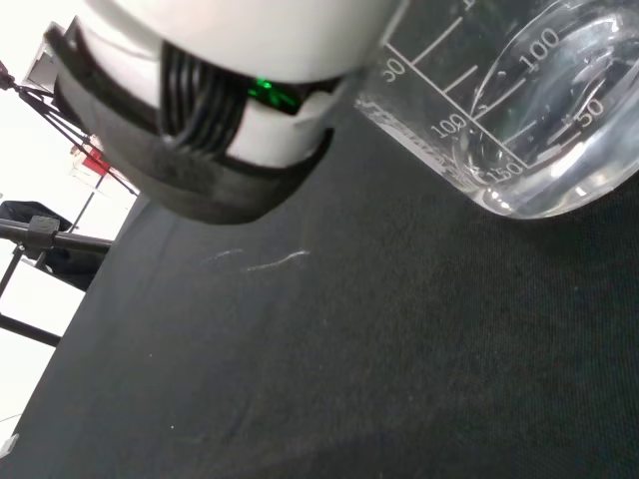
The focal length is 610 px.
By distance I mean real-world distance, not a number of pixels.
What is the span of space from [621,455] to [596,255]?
1.72 inches

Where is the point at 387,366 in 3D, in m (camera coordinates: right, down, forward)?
(0.018, 0.035, 0.170)

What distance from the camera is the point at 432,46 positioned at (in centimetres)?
12.1

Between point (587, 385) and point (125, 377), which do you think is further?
point (125, 377)

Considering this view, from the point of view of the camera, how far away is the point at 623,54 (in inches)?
4.99

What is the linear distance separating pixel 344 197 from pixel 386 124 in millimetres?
111

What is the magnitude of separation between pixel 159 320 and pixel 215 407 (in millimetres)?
152

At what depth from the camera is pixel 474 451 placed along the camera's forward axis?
130 millimetres

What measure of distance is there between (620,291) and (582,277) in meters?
0.010

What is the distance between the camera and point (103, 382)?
414 millimetres

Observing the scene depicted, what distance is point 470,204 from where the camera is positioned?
0.588 ft

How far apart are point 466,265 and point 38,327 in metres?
0.985

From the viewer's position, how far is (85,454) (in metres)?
0.358

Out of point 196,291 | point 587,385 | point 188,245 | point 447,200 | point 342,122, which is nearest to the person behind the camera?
point 587,385

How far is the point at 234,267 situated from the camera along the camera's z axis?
32.3cm

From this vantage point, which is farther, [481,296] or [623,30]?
[481,296]

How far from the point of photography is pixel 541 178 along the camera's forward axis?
140mm

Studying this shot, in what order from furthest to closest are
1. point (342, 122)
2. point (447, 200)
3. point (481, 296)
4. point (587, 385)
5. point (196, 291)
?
point (196, 291)
point (342, 122)
point (447, 200)
point (481, 296)
point (587, 385)

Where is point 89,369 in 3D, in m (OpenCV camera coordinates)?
(-0.178, 0.099, 0.471)

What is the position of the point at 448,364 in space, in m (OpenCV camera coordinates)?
(0.031, 0.031, 0.150)

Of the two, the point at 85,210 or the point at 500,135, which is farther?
the point at 85,210

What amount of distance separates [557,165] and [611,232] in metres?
0.018

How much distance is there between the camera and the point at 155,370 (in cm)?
33.6
